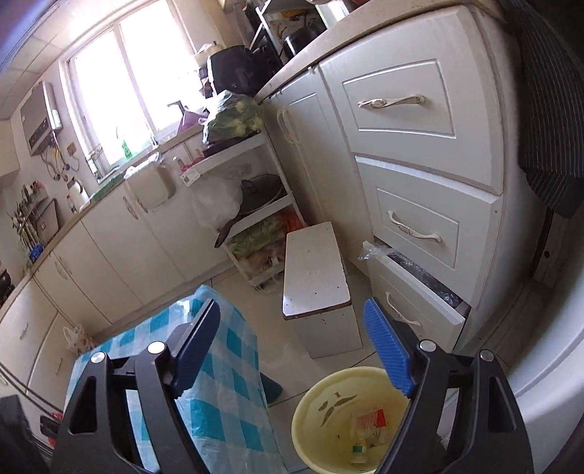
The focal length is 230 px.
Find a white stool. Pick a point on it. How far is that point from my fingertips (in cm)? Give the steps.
Where the fingertips would meet: at (293, 306), depth ~ 12.9 cm
White stool: at (317, 306), depth ~ 50.3 cm
Forward = object depth - fingertip depth = 50.3 - 12.9 = 37.4 cm
Right of the fingertips ~ 5.7 cm
Down from the fingertips ~ 10.6 cm
Straight-line distance = sqrt(forward**2 + right**2 + down**2) = sqrt(37.4**2 + 5.7**2 + 10.6**2) = 39.3 cm
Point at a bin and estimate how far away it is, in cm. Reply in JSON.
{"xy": [327, 415], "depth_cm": 39.1}
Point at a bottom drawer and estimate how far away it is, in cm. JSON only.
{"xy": [406, 298], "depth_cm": 44.7}
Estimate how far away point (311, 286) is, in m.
0.56
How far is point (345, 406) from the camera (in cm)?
41.5
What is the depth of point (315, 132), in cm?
54.2
